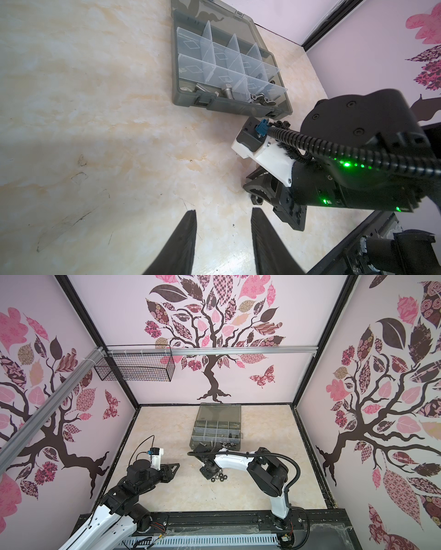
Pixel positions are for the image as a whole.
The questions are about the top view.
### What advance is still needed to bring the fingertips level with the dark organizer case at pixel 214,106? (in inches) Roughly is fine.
approx. 9 inches

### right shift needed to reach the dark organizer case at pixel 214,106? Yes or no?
no

